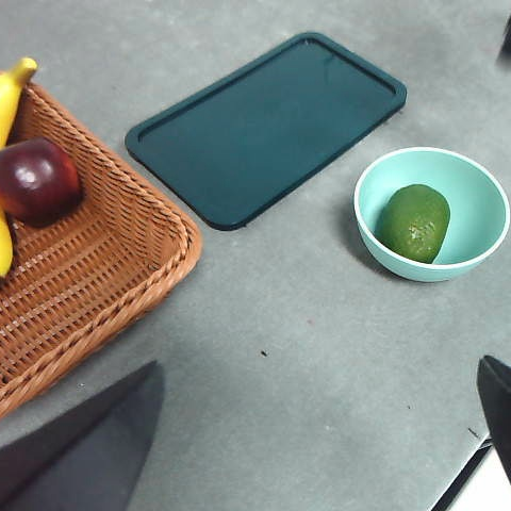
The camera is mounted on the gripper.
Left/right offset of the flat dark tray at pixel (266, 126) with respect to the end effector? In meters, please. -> 0.059 m to the left
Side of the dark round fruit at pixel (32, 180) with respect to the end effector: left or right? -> left
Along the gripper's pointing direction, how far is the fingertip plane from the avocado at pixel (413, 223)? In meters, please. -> 0.257 m
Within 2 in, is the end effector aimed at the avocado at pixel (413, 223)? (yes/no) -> no
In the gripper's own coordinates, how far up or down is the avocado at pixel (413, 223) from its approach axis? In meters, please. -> 0.037 m down
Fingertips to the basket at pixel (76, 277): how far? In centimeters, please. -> 32.7 cm
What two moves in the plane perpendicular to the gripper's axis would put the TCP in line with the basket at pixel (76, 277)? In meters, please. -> 0.197 m to the left / 0.080 m down
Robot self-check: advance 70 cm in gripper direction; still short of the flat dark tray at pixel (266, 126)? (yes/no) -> no
